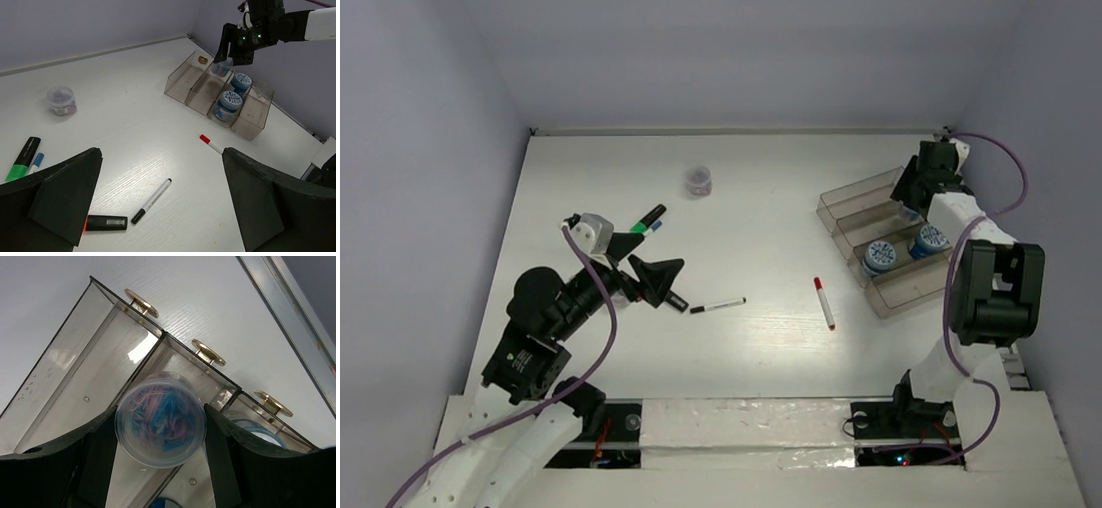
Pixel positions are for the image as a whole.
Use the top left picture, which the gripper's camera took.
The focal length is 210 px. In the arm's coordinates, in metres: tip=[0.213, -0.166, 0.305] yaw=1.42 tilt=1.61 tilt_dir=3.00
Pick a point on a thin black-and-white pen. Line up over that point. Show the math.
Thin black-and-white pen: at (151, 200)
Where the gripper would land: (129, 243)
Offset right in the image ≈ 0.034 m
Offset up in the image ≈ 0.080 m
Image right, in the arm's axes = (cos(yaw), sin(yaw)) = (cos(1.42), sin(1.42)) = (0.150, 0.989)
Image up, in the arm's axes = (-sin(yaw), cos(yaw)) = (-0.989, 0.150)
Move = offset right * image right + offset up * image up = 0.034 * (0.150, 0.989) + 0.080 * (-0.989, 0.150) = (-0.074, 0.046) m
New position = tip + move = (0.213, -0.166) + (-0.074, 0.046) = (0.139, -0.120) m
Distance to move = sqrt((-0.074)^2 + 0.046^2) = 0.087 m
Lined up already (within 0.02 m)? 0.087 >= 0.02, so no
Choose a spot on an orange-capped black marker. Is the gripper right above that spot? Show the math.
Orange-capped black marker: at (105, 223)
Where the gripper would land: (129, 243)
Offset right in the image ≈ -0.047 m
Offset up in the image ≈ 0.027 m
Image right, in the arm's axes = (cos(yaw), sin(yaw)) = (cos(1.42), sin(1.42)) = (0.150, 0.989)
Image up, in the arm's axes = (-sin(yaw), cos(yaw)) = (-0.989, 0.150)
Move = offset right * image right + offset up * image up = -0.047 * (0.150, 0.989) + 0.027 * (-0.989, 0.150) = (-0.034, -0.042) m
New position = tip + move = (0.213, -0.166) + (-0.034, -0.042) = (0.179, -0.208) m
Distance to move = sqrt((-0.034)^2 + (-0.042)^2) = 0.054 m
Lined up (within 0.02 m)? 0.054 >= 0.02, so no
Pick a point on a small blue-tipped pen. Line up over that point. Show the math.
Small blue-tipped pen: at (35, 162)
Where the gripper would land: (129, 243)
Offset right in the image ≈ -0.206 m
Offset up in the image ≈ 0.135 m
Image right, in the arm's axes = (cos(yaw), sin(yaw)) = (cos(1.42), sin(1.42)) = (0.150, 0.989)
Image up, in the arm's axes = (-sin(yaw), cos(yaw)) = (-0.989, 0.150)
Move = offset right * image right + offset up * image up = -0.206 * (0.150, 0.989) + 0.135 * (-0.989, 0.150) = (-0.164, -0.183) m
New position = tip + move = (0.213, -0.166) + (-0.164, -0.183) = (0.049, -0.349) m
Distance to move = sqrt((-0.164)^2 + (-0.183)^2) = 0.246 m
Lined up already (within 0.02 m)? 0.246 >= 0.02, so no
